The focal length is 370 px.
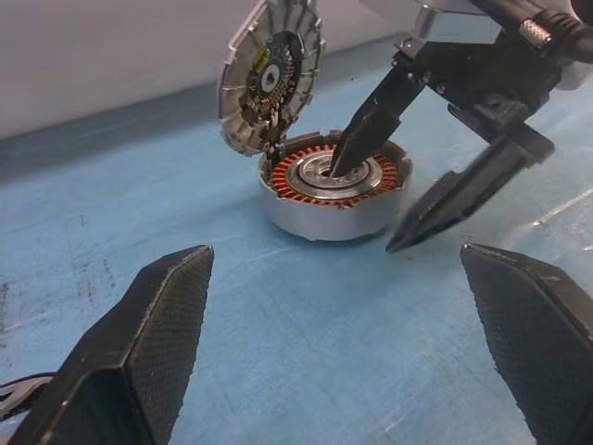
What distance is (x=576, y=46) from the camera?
0.365ft

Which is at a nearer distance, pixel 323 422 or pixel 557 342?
pixel 557 342

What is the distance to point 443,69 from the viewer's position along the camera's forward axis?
0.168 m

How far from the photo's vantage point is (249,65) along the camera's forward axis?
0.196 m

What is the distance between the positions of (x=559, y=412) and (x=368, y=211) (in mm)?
145

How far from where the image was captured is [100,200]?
0.969 ft

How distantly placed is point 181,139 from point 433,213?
0.957 feet

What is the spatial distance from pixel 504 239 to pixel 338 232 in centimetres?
9.5

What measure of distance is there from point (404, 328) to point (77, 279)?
0.628 ft

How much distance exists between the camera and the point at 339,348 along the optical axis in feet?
0.530

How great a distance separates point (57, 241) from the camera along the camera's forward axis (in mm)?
255

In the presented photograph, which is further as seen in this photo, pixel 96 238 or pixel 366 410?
pixel 96 238

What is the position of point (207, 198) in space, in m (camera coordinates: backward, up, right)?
(-0.279, 0.020, -0.069)

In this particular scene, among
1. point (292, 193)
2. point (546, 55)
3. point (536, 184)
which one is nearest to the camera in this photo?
point (546, 55)

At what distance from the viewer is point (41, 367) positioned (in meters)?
0.172

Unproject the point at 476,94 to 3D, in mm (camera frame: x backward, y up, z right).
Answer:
(-157, 57, 78)

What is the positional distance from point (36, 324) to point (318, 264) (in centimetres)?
15.7

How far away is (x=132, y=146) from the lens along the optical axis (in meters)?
0.378

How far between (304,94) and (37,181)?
0.881ft

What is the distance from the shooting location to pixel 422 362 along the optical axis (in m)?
0.152

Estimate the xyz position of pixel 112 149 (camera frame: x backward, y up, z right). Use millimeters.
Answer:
(-378, 79, -194)

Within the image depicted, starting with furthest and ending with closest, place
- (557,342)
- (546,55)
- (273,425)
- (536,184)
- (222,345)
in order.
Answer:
(536,184) > (222,345) > (273,425) > (546,55) > (557,342)

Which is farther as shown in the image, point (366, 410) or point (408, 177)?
point (408, 177)
